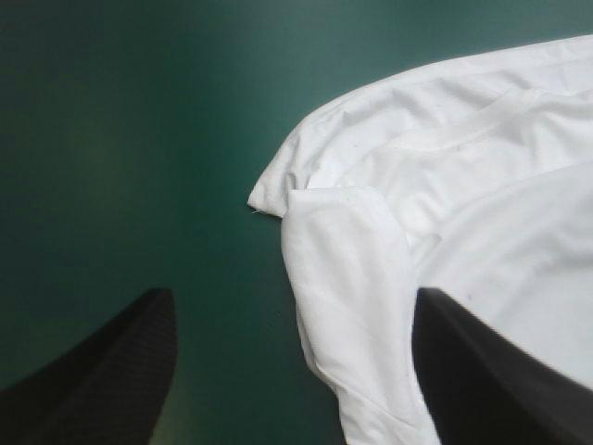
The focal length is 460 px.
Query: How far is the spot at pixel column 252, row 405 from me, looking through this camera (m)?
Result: 0.366 m.
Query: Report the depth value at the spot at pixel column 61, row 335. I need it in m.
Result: 0.389 m.
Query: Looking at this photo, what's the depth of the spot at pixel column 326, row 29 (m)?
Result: 0.474 m.
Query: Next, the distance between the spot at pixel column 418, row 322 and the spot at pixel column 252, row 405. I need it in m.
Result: 0.292 m.
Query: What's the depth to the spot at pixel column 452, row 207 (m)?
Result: 0.406 m.
